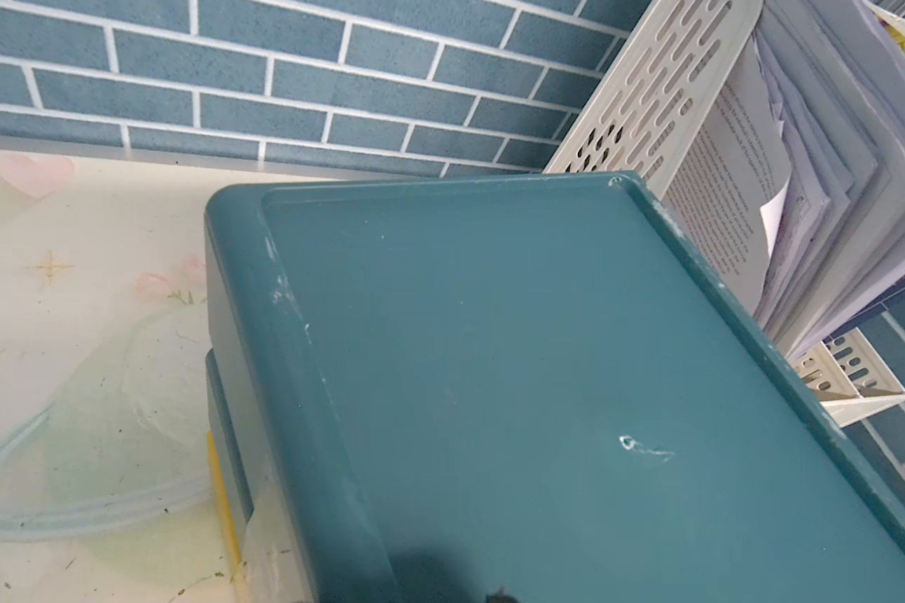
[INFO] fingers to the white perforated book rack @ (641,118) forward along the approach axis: 33.4 centimeters.
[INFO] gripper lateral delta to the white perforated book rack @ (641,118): Right 18.7 centimeters.
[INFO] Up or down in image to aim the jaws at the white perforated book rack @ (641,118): Up.
